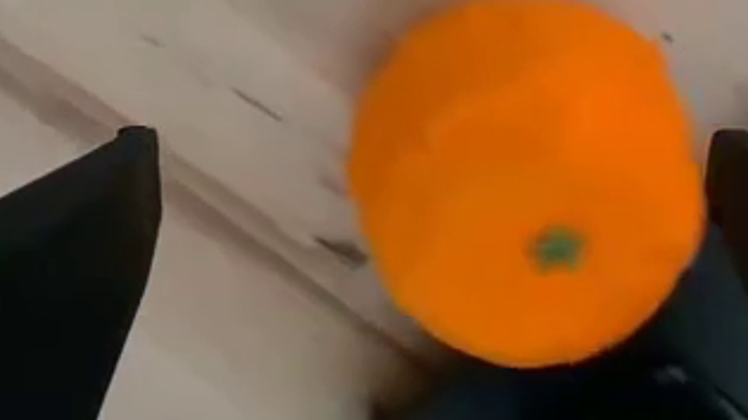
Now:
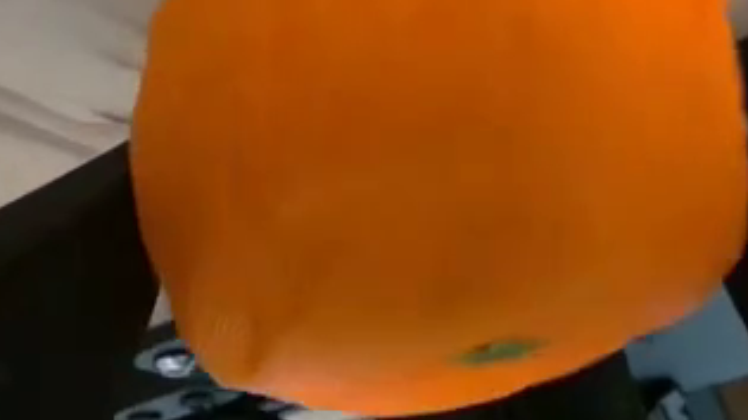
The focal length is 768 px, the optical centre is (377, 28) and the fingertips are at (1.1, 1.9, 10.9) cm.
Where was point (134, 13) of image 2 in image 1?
[340, 141]
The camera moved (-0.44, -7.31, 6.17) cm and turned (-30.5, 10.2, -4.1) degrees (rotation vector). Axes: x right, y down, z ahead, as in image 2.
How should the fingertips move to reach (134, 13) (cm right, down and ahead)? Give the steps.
In image 1: (340, 141)
Lens distortion: small
Corrected for the turn = (340, 141) rotated by (30.5, -10.2, 4.1) degrees = (196, -297)
Disparity in y = -297 - 13 = -310 px
Pixels from centre = -297 - 28 = -325 px
Depth = (focal length * move down - pixels from centre * move ahead) / disparity = (768 * (-7.31) - (-325) * 6.17) / (-310) = (-5614.08 - (-2005.25)) / (-310) = -3608.83 / (-310) = 11.6 cm
Right of the camera = (x - centre x) * depth / focal length = (134 - 377) * 11.6 / 768 = -3.7 cm
Down from the camera = (y - centre y) * depth / focal length = (13 - 28) * 11.6 / 768 = -0.2 cm
From the fingertips = (right, down, depth) - fingertips = (-3.7, -0.2, 11.6) - (1.1, 1.9, 10.9) = (-4.8, -2.1, 0.7) cm
Between the fingers? maybe
